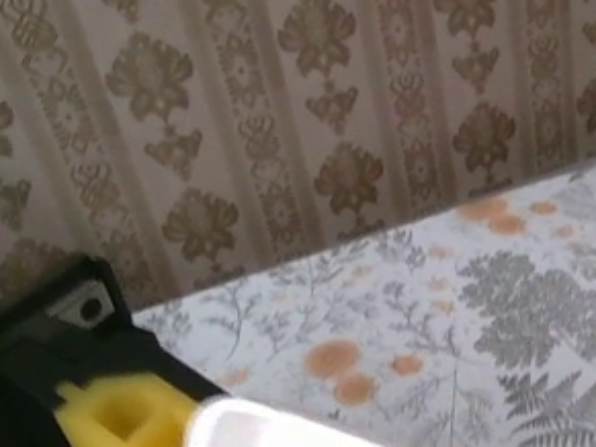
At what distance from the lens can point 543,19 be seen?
2.447 feet

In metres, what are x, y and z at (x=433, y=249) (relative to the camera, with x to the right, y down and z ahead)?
(0.112, 0.021, 0.654)

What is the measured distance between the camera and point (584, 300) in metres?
0.548

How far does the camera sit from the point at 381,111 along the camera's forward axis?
74.4 centimetres

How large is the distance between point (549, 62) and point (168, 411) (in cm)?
68.6

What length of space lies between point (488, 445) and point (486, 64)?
41.5 centimetres

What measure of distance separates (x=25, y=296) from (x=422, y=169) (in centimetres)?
61.0

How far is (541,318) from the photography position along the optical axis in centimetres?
54.1

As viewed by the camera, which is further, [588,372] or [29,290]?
[588,372]

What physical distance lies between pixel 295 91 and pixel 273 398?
0.293m

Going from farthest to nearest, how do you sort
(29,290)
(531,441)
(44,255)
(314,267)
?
(44,255) → (314,267) → (531,441) → (29,290)

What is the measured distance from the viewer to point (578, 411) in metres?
0.456

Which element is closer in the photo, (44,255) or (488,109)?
(44,255)

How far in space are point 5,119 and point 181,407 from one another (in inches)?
21.69

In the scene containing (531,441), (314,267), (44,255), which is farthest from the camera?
(44,255)

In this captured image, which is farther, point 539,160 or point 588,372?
point 539,160

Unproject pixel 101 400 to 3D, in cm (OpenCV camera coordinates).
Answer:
(-3.9, 3.6, 16.8)

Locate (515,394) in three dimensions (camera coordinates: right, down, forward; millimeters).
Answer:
(135, 107, 482)

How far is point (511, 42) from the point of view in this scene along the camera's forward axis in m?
0.746

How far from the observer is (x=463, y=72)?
74.7 centimetres

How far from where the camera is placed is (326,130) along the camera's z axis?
29.03 inches

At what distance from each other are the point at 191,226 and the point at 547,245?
1.038 ft

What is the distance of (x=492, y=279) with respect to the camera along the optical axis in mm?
596
